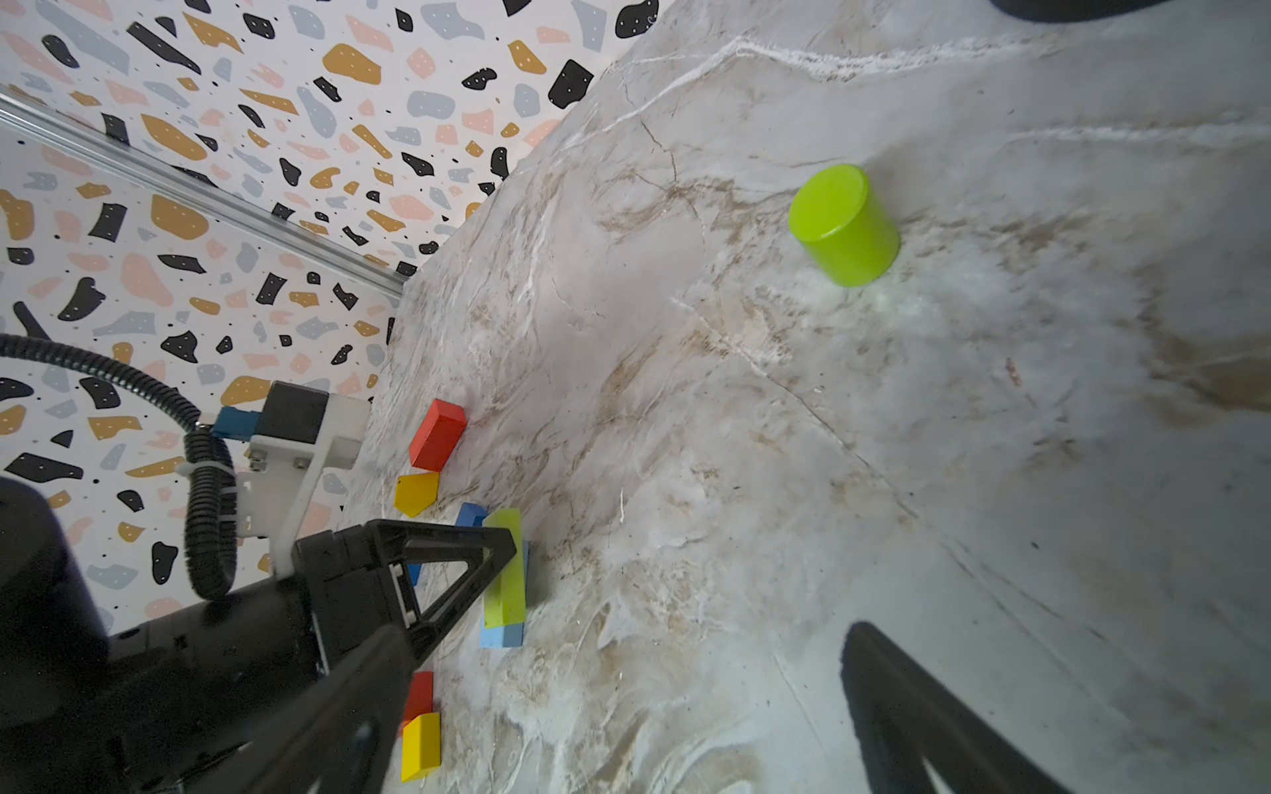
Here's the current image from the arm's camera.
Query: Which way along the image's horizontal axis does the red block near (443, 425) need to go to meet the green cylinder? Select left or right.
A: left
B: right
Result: B
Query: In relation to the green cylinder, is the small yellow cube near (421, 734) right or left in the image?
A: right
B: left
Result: B
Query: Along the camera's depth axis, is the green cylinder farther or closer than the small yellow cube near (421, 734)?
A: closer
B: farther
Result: A
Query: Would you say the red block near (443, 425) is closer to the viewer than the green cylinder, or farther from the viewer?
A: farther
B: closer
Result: A
